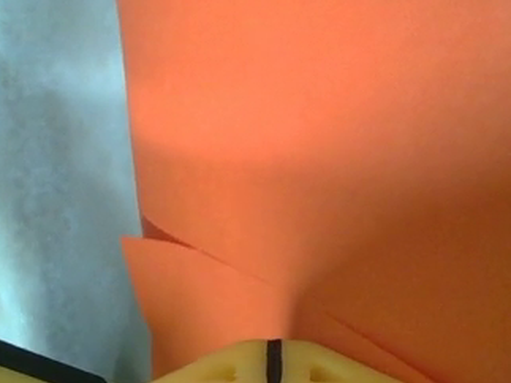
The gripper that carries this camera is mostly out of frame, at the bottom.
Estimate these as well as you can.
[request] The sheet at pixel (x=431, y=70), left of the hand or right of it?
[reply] Right.
